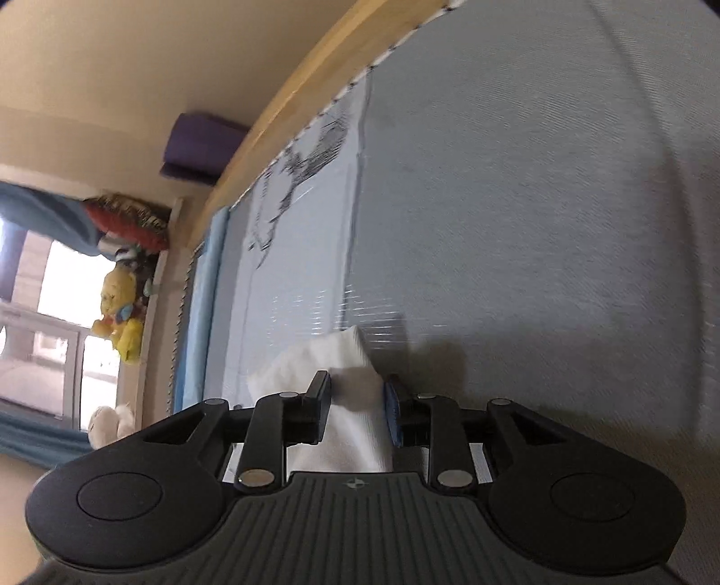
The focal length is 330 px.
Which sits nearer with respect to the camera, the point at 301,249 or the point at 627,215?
the point at 627,215

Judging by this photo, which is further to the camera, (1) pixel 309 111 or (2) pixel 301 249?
(1) pixel 309 111

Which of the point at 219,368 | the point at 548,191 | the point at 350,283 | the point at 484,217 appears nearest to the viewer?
the point at 548,191

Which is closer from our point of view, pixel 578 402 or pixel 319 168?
pixel 578 402

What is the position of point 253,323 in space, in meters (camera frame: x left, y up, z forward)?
(0.114, -0.023, 0.359)

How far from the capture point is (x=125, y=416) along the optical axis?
1.065 m

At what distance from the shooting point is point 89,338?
155.5cm

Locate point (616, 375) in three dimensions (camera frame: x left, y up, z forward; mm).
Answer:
(-75, -21, 75)

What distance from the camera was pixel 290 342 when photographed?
10.38 inches

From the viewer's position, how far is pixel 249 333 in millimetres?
368

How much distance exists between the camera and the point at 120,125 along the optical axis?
847 mm

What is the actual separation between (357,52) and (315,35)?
0.503 metres

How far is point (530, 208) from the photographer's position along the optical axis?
0.362 ft

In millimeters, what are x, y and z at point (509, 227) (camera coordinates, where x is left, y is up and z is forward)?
(-58, 29, 118)

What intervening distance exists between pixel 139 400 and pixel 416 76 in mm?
1265

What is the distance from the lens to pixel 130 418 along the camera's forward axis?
105.9 centimetres

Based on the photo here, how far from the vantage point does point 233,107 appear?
837 mm

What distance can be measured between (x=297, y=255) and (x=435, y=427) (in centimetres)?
23.2

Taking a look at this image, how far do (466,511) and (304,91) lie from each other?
37.4 cm

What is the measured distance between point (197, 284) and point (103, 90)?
747 millimetres

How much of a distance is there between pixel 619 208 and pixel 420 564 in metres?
0.108

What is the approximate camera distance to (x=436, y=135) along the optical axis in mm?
162

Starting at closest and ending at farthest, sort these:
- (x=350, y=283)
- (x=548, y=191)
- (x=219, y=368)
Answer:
(x=548, y=191) → (x=350, y=283) → (x=219, y=368)
